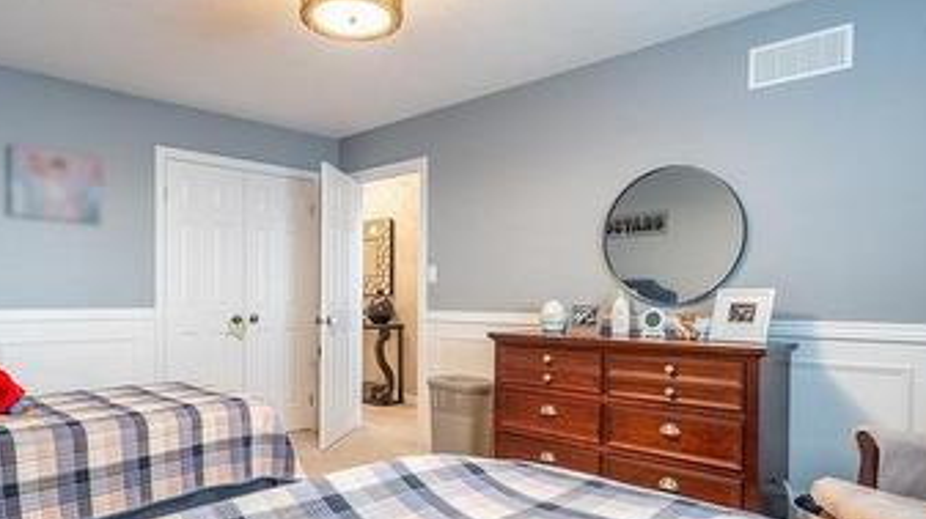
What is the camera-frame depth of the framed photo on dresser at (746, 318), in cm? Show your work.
Edge pixels: (711, 315), (772, 315)
Physical size across the line of sight ≈ 28.0 cm
Size in the image = 772 - 711 = 61 px
Focal length ≈ 630 px
Depth = focal length * physical size / size in the image = 630 * 28.0 / 61 = 289.2 cm
